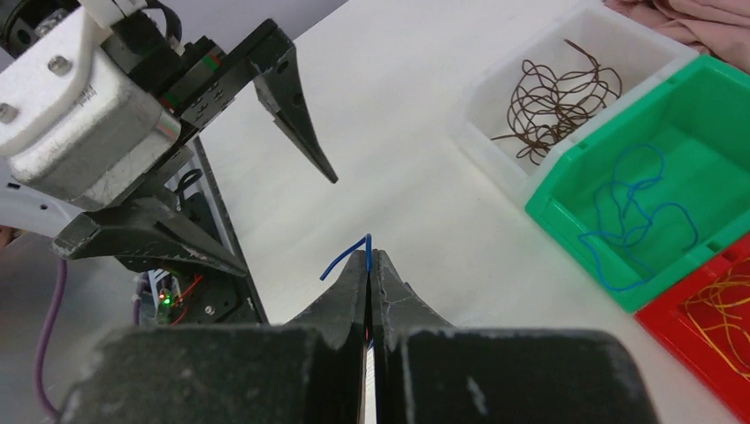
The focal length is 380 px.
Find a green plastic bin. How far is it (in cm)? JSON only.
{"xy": [688, 118], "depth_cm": 34.7}
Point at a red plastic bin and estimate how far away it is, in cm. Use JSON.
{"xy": [662, 317], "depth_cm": 27.3}
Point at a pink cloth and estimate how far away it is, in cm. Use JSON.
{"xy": [707, 24], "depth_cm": 34.4}
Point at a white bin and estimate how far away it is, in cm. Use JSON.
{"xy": [629, 48], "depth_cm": 35.5}
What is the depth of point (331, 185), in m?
0.483
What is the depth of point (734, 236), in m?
0.250
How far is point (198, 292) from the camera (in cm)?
46.8
